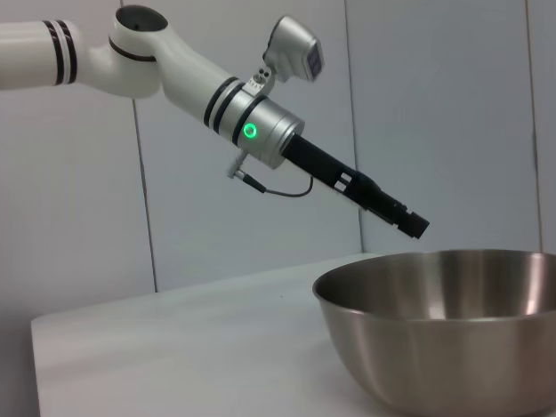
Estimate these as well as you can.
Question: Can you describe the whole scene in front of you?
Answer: A white robot arm with black bands reaches in from the upper left, with a black tool at its end and a small device mounted on top. Below it, a shiny metal bowl sits on a white surface. Pale grey panels with dark seams form the background.

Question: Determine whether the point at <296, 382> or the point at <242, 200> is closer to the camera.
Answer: The point at <296, 382>

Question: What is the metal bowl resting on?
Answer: A white table.

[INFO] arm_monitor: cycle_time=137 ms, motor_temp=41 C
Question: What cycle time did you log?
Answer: The logged cycle time is 137 ms.

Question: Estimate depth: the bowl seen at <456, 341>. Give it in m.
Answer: 0.320 m

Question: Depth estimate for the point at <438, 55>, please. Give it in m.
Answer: 0.802 m

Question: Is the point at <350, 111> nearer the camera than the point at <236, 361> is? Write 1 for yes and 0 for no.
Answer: 0

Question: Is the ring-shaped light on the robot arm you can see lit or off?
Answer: Lit, glowing green.

